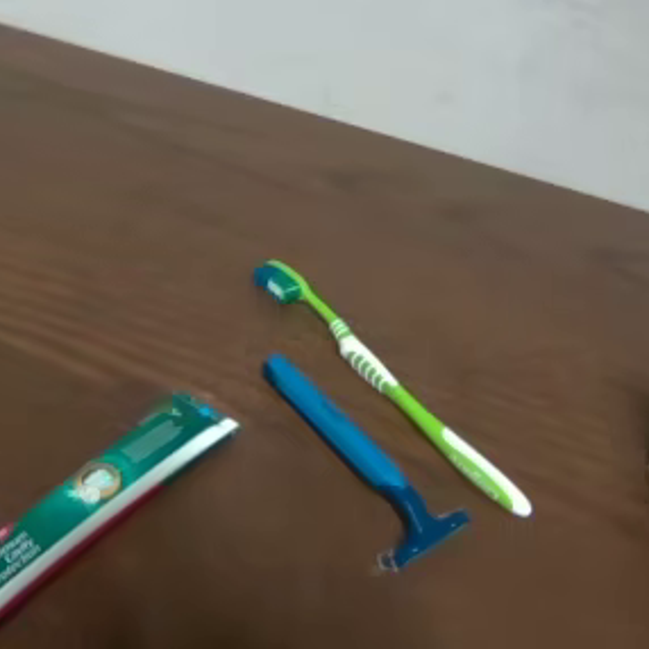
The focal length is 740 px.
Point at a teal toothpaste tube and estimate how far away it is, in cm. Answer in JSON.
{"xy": [184, 430], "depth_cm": 29.6}
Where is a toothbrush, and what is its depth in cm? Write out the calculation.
Location: (275, 275)
Endpoints: (263, 265), (530, 512)
Apparent size = sqrt((530 - 263)**2 + (512 - 265)**2) = 364 px
Physical size ~ 18.2 cm
Depth = focal length * physical size / apparent size = 740 * 18.2 / 364 = 37.0 cm
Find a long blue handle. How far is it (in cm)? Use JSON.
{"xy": [371, 464], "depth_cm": 30.0}
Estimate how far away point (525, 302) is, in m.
0.46
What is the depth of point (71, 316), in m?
0.35
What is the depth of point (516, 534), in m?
0.31
